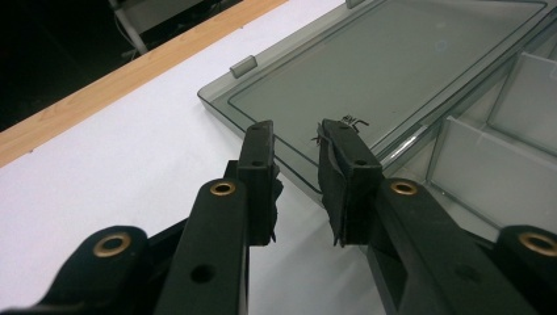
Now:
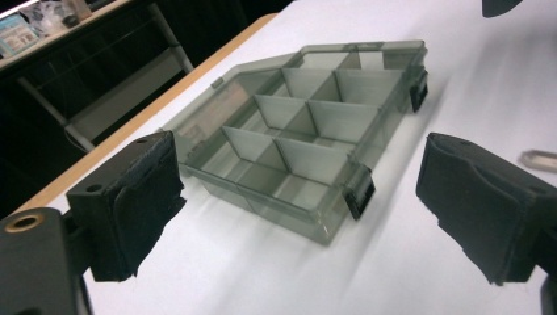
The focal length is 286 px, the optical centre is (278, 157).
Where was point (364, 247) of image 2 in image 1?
out of view
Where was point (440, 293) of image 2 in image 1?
out of view
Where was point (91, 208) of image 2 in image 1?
on the gripper
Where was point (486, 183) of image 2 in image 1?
on the gripper
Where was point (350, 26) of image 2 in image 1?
out of view
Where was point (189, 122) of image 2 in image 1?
[305, 60]
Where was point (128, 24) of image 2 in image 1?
out of view
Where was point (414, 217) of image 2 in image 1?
out of view
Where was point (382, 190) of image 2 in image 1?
out of view
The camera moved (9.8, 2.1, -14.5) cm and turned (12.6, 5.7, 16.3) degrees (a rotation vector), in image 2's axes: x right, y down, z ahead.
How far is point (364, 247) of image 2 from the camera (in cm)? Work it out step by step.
In image 1: out of view, so can't triangulate
Depth ≈ 17.8 cm
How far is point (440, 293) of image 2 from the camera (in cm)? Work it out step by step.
In image 1: out of view, so can't triangulate
Depth ≈ 14.7 cm
